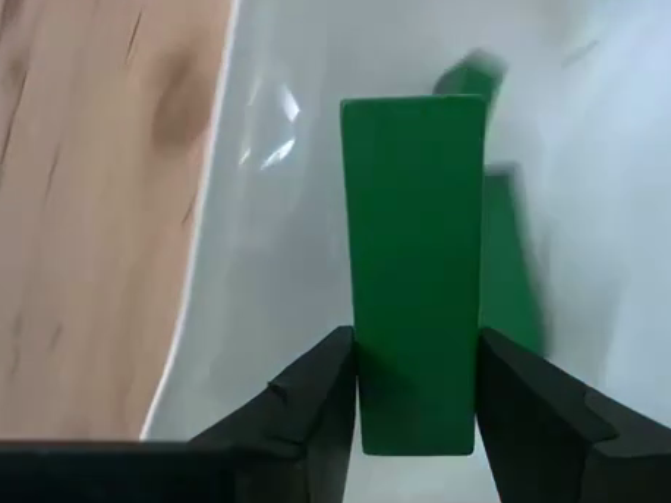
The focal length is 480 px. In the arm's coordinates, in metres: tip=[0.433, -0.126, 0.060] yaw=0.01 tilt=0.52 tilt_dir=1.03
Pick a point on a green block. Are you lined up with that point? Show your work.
Green block: at (410, 250)
Going straight down, the gripper lands at: (421, 351)
Error right in the image ≈ -0.011 m
Error up in the image ≈ 0.020 m
Image right, in the arm's axes = (cos(yaw), sin(yaw)) = (cos(0.01), sin(0.01)) = (1.000, 0.010)
Image up, in the arm's axes = (-sin(yaw), cos(yaw)) = (-0.010, 1.000)
Move = error right · image right + error up · image up = -0.011 · (1.000, 0.010) + 0.020 · (-0.010, 1.000) = (-0.011, 0.020) m
Goal = tip + move = (0.433, -0.126) + (-0.011, 0.020) = (0.422, -0.106) m
Length of the move = √((-0.011)² + 0.020²) = 0.023 m
Lined up (within 0.02 m)? 0.023 ≥ 0.02, so no
